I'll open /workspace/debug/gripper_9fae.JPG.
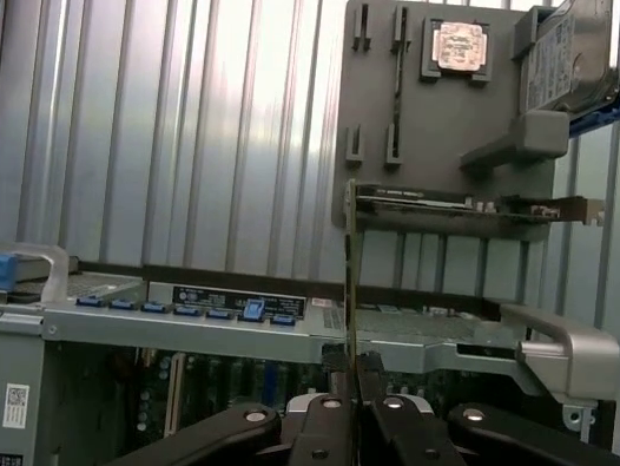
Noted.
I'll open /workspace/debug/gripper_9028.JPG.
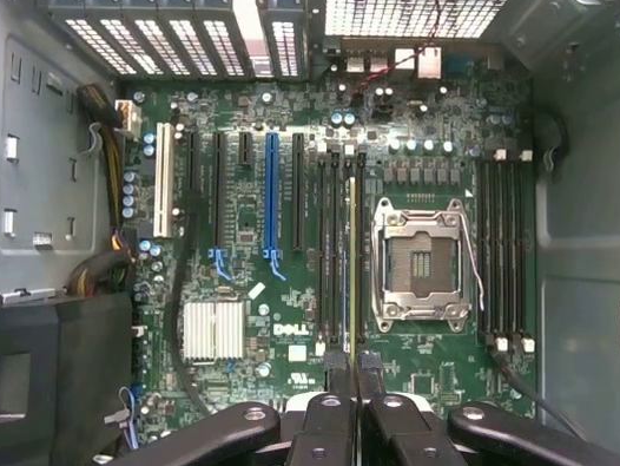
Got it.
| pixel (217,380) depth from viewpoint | 35.6cm. |
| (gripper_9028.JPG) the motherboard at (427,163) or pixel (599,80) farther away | The motherboard at (427,163). |
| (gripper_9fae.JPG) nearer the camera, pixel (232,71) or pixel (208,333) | Pixel (208,333). |
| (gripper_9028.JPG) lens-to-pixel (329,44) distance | 33.8cm. |
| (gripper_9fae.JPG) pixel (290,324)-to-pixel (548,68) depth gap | 7.5cm. |
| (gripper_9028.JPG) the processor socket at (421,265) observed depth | 35.5cm. |
